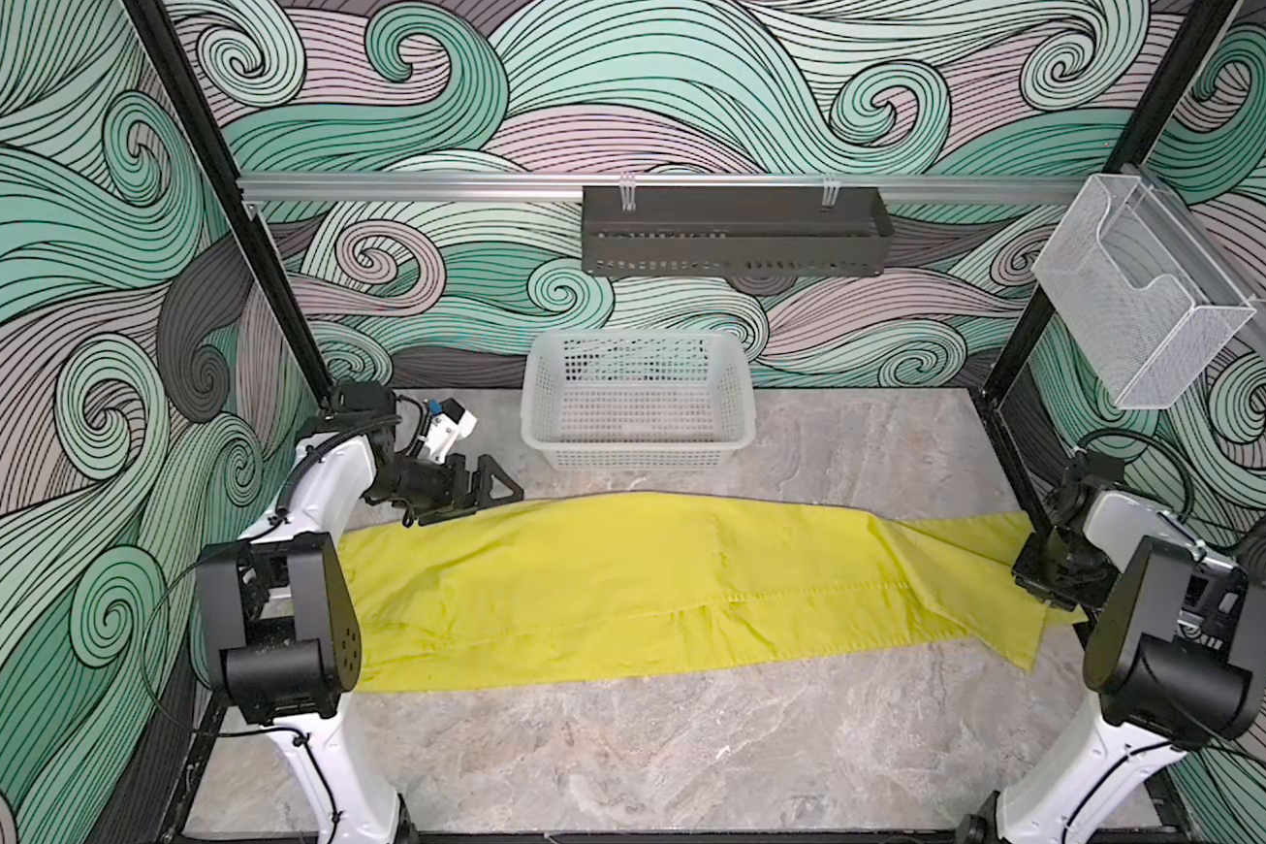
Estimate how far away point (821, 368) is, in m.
1.243
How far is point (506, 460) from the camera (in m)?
1.151
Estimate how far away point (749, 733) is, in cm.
86.3
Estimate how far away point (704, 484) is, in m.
1.115
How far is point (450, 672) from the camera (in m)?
0.909
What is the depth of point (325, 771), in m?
0.571
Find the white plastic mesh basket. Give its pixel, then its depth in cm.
(599, 402), 121.4 cm
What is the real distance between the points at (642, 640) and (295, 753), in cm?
47.3
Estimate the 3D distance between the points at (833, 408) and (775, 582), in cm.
37.2
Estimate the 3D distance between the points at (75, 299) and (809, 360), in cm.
102.3
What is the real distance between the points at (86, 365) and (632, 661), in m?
0.697
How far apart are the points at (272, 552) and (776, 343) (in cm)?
89.6
